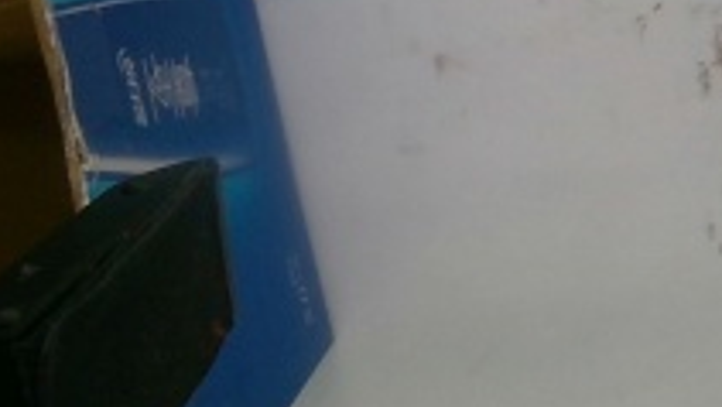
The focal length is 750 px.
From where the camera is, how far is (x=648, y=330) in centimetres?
33.3

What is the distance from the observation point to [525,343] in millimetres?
345

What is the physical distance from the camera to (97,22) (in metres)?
0.20

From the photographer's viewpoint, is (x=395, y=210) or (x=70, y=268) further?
(x=395, y=210)

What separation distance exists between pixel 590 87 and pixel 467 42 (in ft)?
0.19

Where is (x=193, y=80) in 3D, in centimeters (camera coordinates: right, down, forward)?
(-5.5, -4.2, 25.9)

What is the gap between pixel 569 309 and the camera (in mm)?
338

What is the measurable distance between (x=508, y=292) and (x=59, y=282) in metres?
0.29

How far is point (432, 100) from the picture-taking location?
0.33m

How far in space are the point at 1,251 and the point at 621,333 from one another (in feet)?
0.84

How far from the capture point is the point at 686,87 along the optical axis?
1.009 ft

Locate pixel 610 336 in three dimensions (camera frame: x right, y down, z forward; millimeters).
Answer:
(116, 62, 337)

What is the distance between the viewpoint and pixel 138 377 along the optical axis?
8.2 cm

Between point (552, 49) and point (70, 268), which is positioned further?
point (552, 49)

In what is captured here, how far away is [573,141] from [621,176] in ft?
0.09

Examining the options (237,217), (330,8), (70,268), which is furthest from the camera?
(330,8)

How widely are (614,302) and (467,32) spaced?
14.1 cm

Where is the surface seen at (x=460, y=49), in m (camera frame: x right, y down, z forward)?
(0.045, -0.068, 0.324)

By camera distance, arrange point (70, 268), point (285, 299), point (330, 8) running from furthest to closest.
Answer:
1. point (330, 8)
2. point (285, 299)
3. point (70, 268)

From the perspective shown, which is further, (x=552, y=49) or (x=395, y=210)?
(x=395, y=210)

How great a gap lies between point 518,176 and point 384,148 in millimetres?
62

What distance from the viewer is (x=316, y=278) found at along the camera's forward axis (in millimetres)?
352

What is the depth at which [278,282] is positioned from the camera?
307 mm
